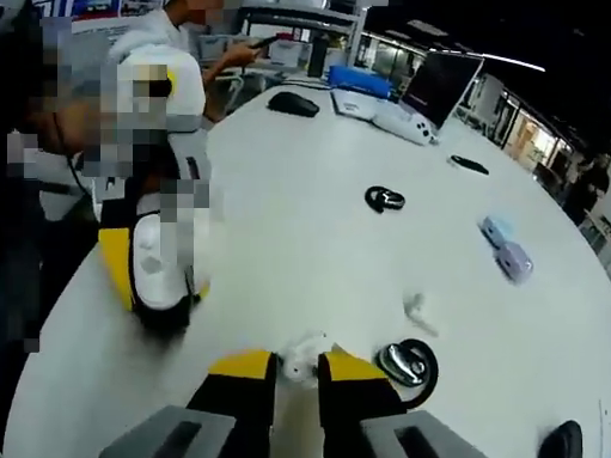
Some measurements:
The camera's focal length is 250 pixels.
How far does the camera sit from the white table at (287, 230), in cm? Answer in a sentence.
Relative to the camera, the white table at (287, 230) sits at a depth of 19.9 centimetres.

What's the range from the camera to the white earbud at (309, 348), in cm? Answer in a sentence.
The distance between the lens and the white earbud at (309, 348) is 12.4 centimetres.

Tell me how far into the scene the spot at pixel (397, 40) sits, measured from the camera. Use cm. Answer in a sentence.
The distance between the camera and the spot at pixel (397, 40) comes out to 435.3 centimetres.

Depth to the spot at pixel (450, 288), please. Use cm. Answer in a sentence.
The spot at pixel (450, 288) appears at a camera distance of 18.3 centimetres.

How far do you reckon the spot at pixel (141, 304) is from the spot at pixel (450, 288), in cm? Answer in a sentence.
The direct distance between the spot at pixel (141, 304) and the spot at pixel (450, 288) works out to 21.5 centimetres.

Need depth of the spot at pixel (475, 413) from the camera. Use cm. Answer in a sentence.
The estimated depth of the spot at pixel (475, 413) from the camera is 10.2 centimetres.

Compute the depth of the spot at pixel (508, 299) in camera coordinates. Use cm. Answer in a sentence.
Along the camera's viewing axis, the spot at pixel (508, 299) is 18.5 centimetres out.

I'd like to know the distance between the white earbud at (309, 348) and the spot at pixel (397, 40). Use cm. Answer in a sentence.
The spot at pixel (397, 40) lies at a distance from the white earbud at (309, 348) of about 650.2 centimetres.

